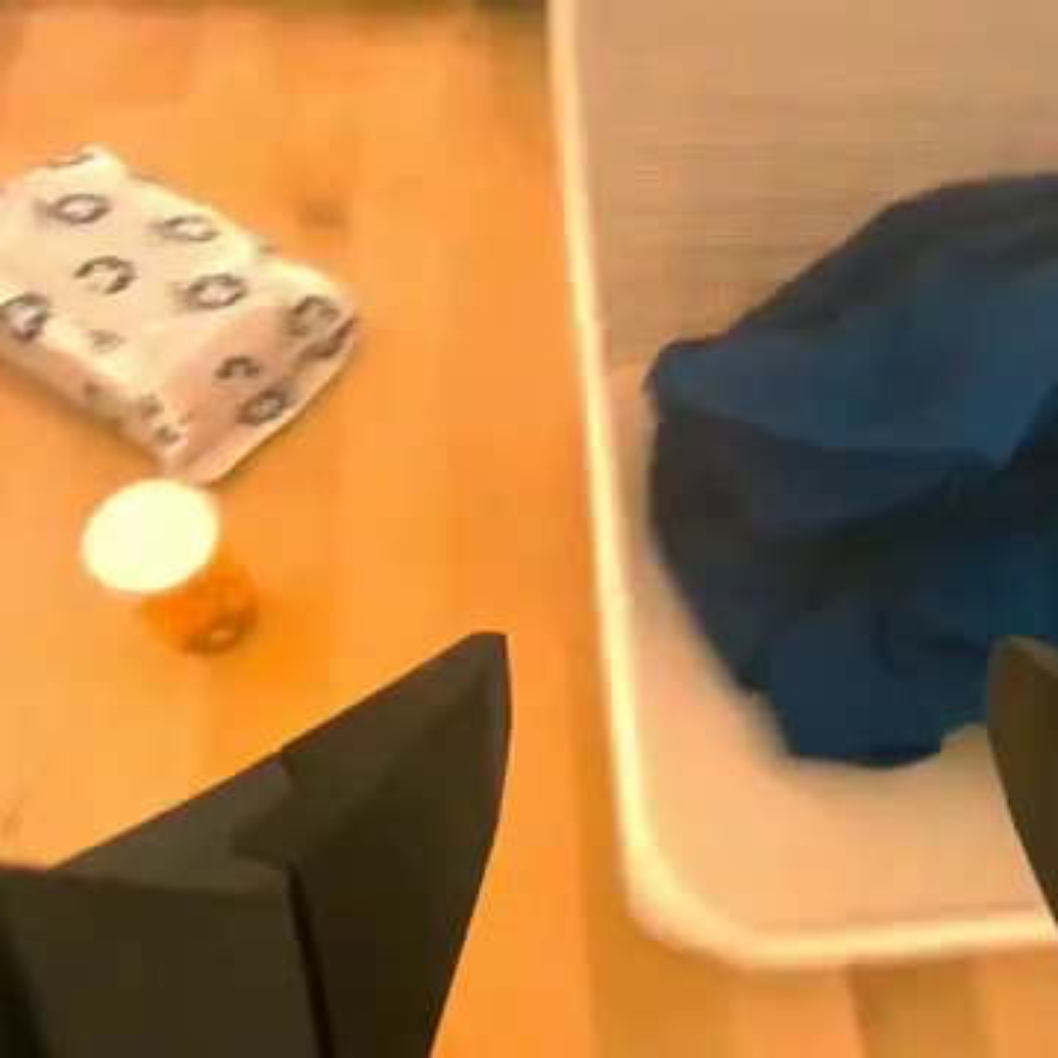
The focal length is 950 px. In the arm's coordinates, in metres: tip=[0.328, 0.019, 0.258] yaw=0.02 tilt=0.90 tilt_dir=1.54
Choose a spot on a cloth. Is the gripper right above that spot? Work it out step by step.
Cloth: at (124, 295)
Where the gripper would land: (629, 968)
Error right in the image ~ -0.219 m
Error up in the image ~ 0.245 m
Image right, in the arm's axes = (cos(yaw), sin(yaw)) = (cos(0.02), sin(0.02)) = (1.000, 0.020)
Image up, in the arm's axes = (-sin(yaw), cos(yaw)) = (-0.020, 1.000)
Move = error right * image right + error up * image up = -0.219 * (1.000, 0.020) + 0.245 * (-0.020, 1.000) = (-0.224, 0.241) m
Target = tip + move = (0.328, 0.019) + (-0.224, 0.241) = (0.104, 0.260) m
Distance to move = sqrt((-0.224)**2 + 0.241**2) = 0.329 m
Lined up (within 0.02 m)? 0.329 >= 0.02, so no
